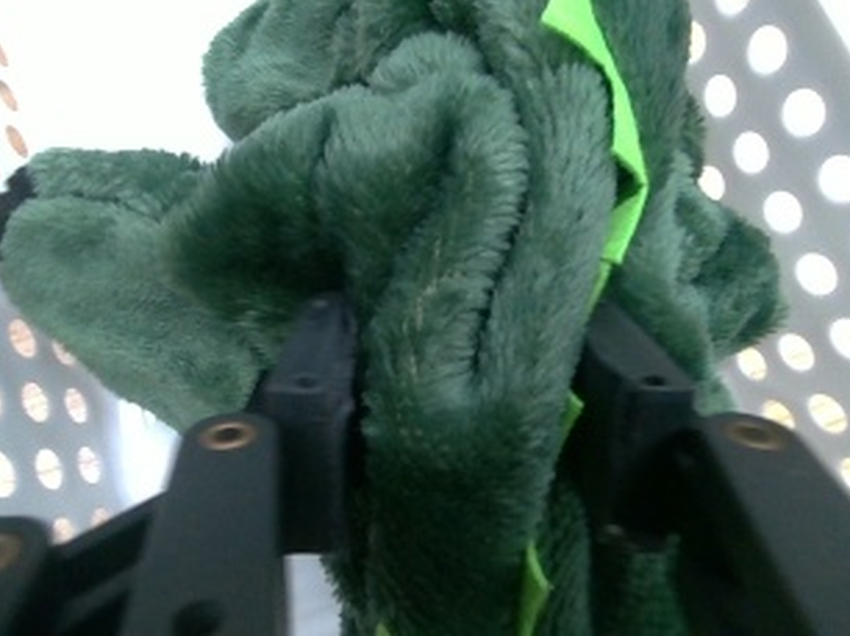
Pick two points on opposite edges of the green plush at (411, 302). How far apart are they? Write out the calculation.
Real size ≈ 14.4 cm
Opposite edges: (12, 302), (779, 302)
Size in the image = 779 − 12 = 767 px
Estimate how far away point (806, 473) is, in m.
0.061
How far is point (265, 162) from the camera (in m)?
0.084
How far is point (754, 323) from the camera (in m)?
0.126
